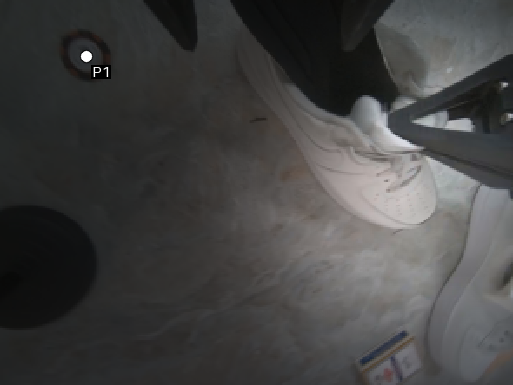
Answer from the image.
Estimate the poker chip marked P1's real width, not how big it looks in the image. Roughly 4.2 cm.
